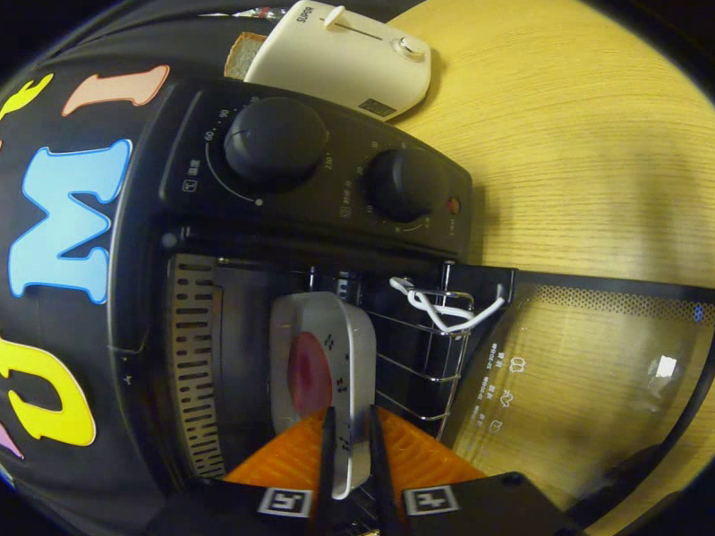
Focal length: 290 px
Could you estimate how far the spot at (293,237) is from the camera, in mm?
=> 111 mm
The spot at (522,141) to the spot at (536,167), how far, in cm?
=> 2.8 cm
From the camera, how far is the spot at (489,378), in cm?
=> 14.8 cm
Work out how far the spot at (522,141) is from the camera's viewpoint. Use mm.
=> 156 mm
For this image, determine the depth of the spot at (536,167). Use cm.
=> 14.7 cm
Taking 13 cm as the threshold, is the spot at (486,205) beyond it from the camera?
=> Yep
